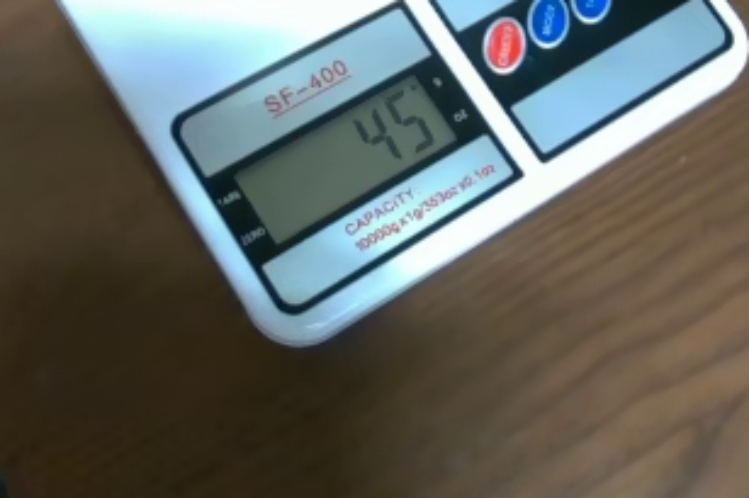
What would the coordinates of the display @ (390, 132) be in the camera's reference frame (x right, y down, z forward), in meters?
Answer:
(0.002, -0.025, 0.191)
